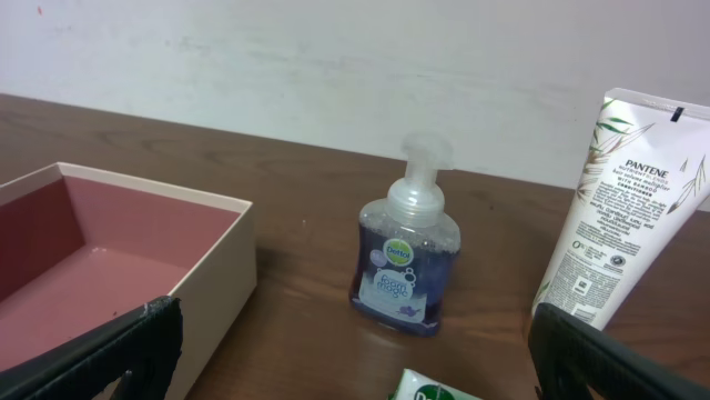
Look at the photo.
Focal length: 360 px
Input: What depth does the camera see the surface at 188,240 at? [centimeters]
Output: 32.7 cm
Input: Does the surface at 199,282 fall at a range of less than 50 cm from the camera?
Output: yes
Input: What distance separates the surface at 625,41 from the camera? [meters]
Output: 0.469 m
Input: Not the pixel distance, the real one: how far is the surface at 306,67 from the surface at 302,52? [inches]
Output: 0.9 in
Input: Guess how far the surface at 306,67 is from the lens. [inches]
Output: 22.7 in
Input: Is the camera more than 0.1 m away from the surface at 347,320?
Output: yes
